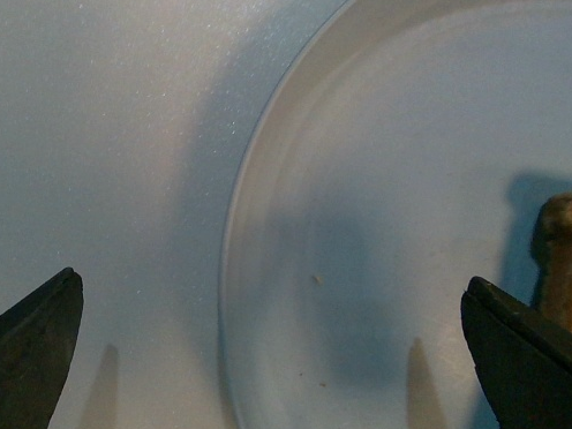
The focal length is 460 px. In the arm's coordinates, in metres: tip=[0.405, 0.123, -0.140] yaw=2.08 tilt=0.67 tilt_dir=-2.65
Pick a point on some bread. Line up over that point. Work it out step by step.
Bread: pixel (569, 266)
Where the gripper would land: (257, 282)
Error right in the picture ≈ 0.078 m
Error up in the picture ≈ 0.006 m
Picture right, in the arm's axes = (cos(yaw), sin(yaw)) = (cos(2.08), sin(2.08)) = (-0.487, 0.873)
Picture up, in the arm's axes = (-sin(yaw), cos(yaw)) = (-0.873, -0.487)
Move = error right × picture right + error up × picture up = 0.078 × (-0.487, 0.873) + 0.006 × (-0.873, -0.487) = (-0.043, 0.065) m
Goal = tip + move = (0.405, 0.123) + (-0.043, 0.065) = (0.362, 0.188) m
Distance to move = √((-0.043)² + 0.065²) = 0.078 m
Already lined up (within 0.02 m)? 0.078 ≥ 0.02, so no
